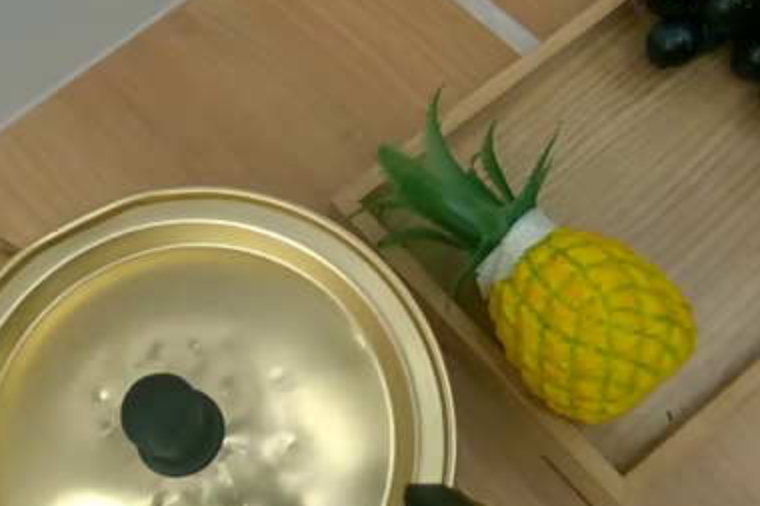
Q1. Quick one: is the knob @ (173, 423) under 80 millimeters wide?
A1. yes

